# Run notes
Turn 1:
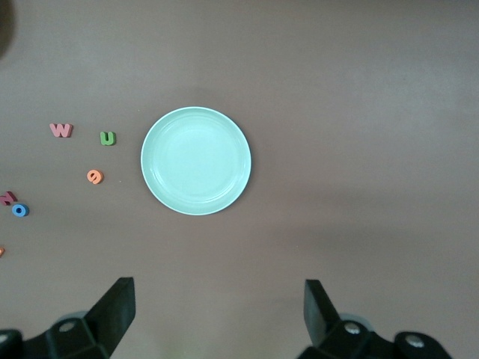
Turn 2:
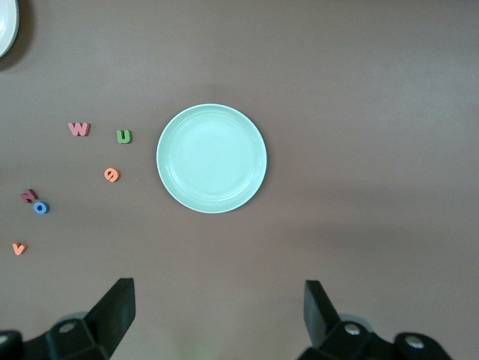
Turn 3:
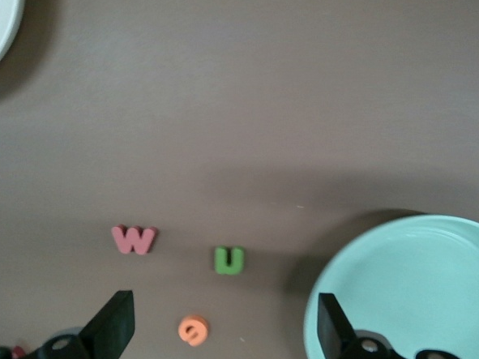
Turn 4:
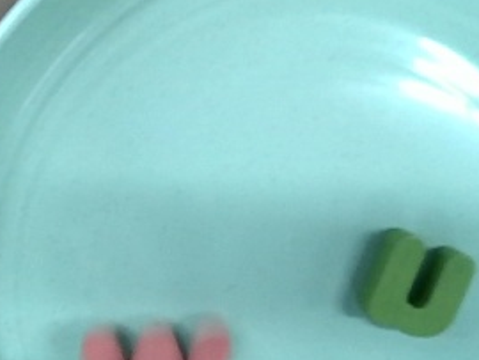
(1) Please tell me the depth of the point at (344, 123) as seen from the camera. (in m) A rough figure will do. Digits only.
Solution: 0.17
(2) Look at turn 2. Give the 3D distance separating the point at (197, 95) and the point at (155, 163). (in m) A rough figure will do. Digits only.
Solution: 0.15
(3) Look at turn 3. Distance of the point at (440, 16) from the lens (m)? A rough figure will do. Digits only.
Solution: 0.24
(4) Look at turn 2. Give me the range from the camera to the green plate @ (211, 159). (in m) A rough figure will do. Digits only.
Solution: 0.54
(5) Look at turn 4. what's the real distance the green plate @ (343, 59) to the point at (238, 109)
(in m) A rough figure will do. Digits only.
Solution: 0.03
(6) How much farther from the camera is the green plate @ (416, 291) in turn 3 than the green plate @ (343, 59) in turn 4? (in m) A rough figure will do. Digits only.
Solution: 0.10
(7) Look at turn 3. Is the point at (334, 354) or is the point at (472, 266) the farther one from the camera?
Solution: point at (472, 266)
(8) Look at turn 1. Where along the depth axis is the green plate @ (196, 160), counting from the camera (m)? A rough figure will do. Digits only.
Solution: 0.54
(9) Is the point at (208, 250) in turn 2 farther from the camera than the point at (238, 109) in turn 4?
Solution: yes
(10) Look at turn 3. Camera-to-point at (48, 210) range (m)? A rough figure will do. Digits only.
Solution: 0.28
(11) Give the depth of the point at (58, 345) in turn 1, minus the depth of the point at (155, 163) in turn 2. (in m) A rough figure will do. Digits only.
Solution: -0.46
